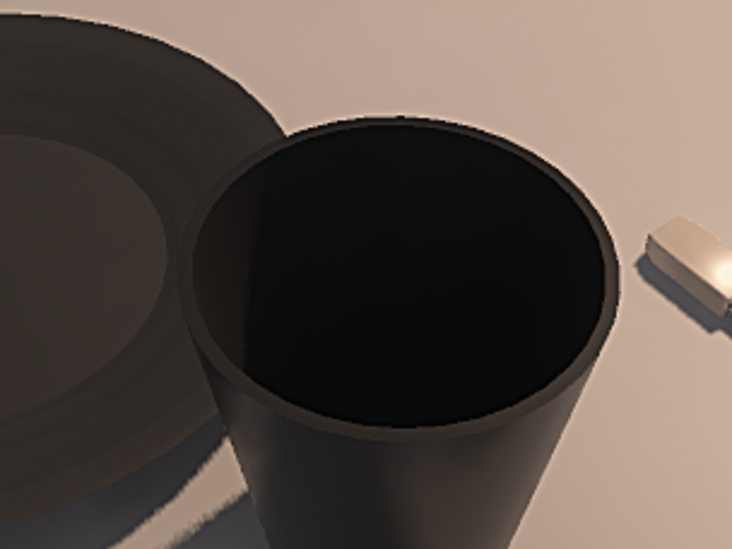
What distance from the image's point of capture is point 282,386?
1.071 feet

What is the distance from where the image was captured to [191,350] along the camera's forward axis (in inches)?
14.15

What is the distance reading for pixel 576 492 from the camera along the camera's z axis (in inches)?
13.50

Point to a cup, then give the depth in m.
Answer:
(396, 333), 0.335 m

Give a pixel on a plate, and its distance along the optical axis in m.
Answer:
(49, 270), 0.389 m

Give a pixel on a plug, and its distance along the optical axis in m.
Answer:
[709,270], 0.386 m

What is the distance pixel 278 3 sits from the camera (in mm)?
486

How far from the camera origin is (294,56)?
46.5 cm

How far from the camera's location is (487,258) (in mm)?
310

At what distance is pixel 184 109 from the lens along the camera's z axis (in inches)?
16.67
